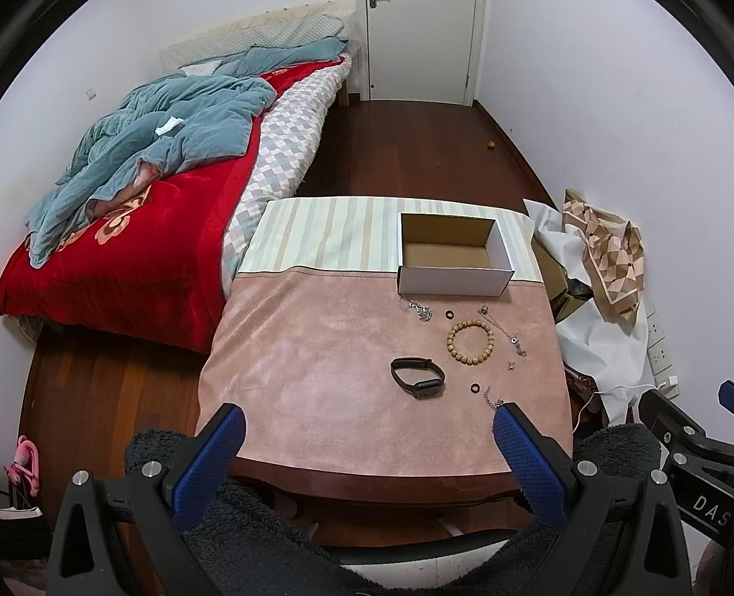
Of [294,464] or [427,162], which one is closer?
[294,464]

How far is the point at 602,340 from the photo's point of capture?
2.310 feet

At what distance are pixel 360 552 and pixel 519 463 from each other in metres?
0.383

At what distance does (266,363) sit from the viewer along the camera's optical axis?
427mm

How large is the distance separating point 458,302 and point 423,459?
10.08 inches

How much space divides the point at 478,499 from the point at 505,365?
0.206 metres

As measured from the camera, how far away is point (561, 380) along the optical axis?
1.298 feet

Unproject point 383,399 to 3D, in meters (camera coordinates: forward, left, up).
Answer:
(0.395, -0.023, -0.140)

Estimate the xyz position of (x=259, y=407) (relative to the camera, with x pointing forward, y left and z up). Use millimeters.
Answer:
(387, 155, -155)

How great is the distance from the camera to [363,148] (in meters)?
1.615

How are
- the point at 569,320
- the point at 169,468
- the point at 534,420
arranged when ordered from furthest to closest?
1. the point at 569,320
2. the point at 534,420
3. the point at 169,468

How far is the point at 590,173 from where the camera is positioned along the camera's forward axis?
882 mm

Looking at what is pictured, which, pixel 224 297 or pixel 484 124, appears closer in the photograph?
pixel 224 297

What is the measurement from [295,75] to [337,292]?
138.1cm

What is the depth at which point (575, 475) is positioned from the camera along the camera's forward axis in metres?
0.057

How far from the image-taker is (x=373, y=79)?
1.946 m

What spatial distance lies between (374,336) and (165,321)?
53.7 cm

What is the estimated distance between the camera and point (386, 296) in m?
0.489

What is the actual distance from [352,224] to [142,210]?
0.567 meters

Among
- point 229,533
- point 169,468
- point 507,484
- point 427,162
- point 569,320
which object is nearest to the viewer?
point 169,468

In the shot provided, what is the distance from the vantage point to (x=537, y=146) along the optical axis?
1280mm

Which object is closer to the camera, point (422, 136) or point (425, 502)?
point (425, 502)

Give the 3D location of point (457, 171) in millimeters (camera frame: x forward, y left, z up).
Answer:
(1472, -486, 694)
